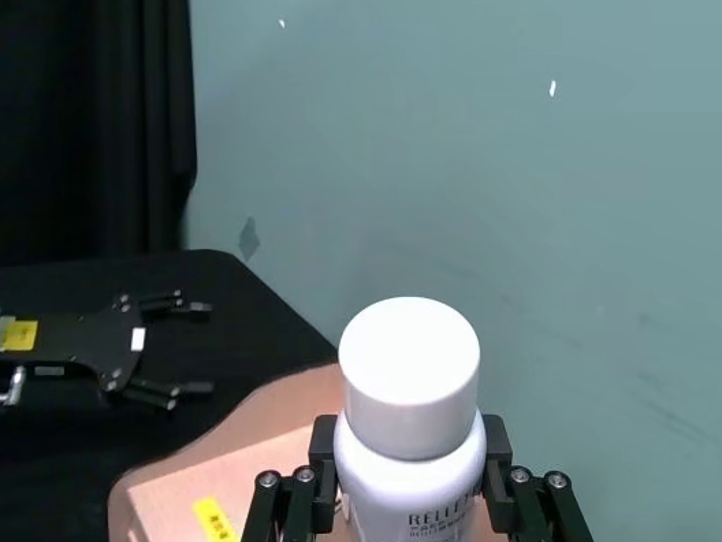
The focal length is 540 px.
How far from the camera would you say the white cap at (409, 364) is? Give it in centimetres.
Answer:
approximately 12.6 centimeters
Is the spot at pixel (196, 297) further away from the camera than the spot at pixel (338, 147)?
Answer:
yes
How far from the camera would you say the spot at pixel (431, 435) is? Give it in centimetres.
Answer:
approximately 12.5 centimeters
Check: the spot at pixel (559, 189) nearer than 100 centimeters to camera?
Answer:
yes
